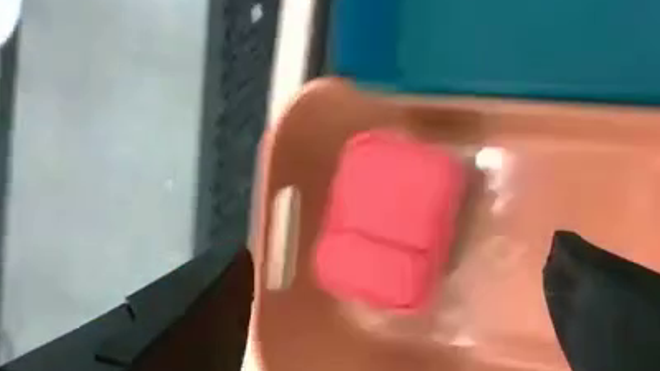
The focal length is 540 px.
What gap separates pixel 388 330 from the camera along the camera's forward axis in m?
0.273

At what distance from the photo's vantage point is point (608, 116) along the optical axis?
0.653 ft

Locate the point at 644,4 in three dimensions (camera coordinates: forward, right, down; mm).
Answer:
(228, 139, -80)

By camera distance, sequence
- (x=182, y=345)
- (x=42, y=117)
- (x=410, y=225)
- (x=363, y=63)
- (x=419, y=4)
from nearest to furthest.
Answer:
(x=182, y=345), (x=410, y=225), (x=363, y=63), (x=419, y=4), (x=42, y=117)

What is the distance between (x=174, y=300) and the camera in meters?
0.076

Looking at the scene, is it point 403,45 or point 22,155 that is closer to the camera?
point 403,45

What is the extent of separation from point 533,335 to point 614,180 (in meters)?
0.082

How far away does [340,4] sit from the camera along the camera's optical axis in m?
0.212

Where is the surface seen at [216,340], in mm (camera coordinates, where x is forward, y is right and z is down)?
(83, -17, 24)

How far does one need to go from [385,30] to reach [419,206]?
113 mm

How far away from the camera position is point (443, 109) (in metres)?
0.217

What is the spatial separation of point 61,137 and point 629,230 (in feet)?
3.725

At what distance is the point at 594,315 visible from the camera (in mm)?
85

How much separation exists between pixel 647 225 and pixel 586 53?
0.082 meters

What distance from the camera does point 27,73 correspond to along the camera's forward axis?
113.9 cm

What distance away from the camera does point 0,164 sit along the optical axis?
1.185 metres

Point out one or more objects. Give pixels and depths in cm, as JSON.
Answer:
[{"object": "pink-red packet", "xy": [385, 220], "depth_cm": 18.8}]

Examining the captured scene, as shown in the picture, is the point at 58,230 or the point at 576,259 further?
the point at 58,230
